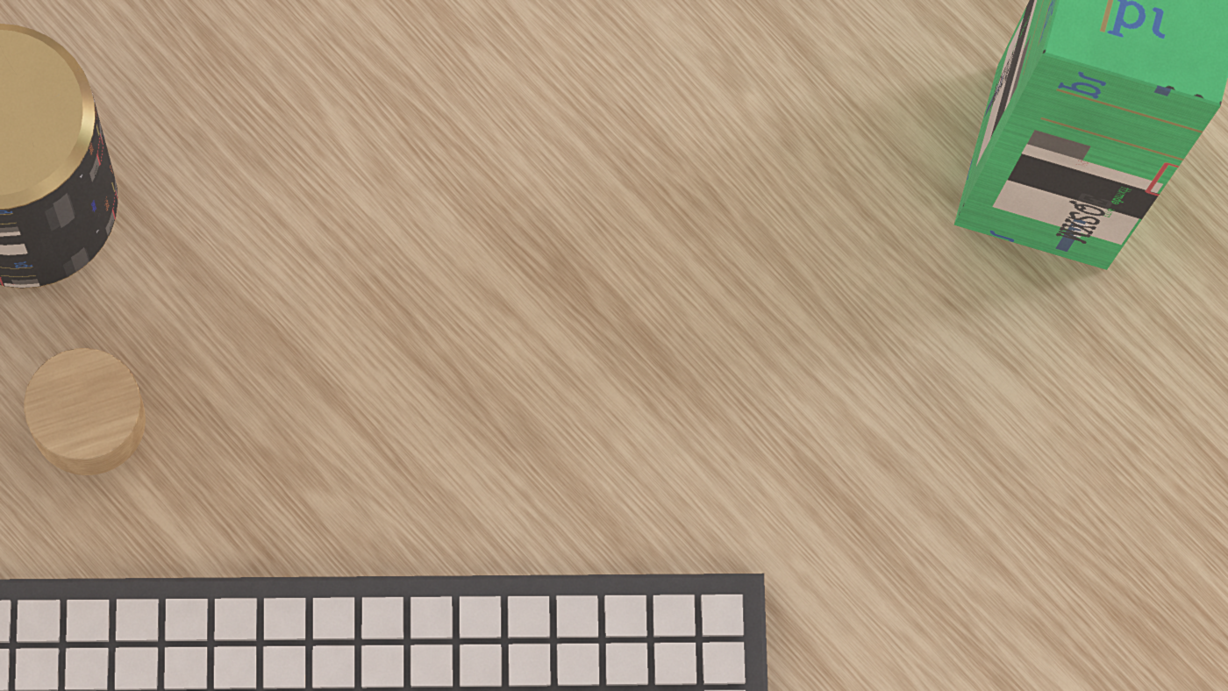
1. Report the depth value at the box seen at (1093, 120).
Roughly 4.0 ft.
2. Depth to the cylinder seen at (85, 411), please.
The cylinder seen at (85, 411) sits about 4.2 ft away.
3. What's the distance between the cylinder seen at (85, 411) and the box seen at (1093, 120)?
1.3 ft
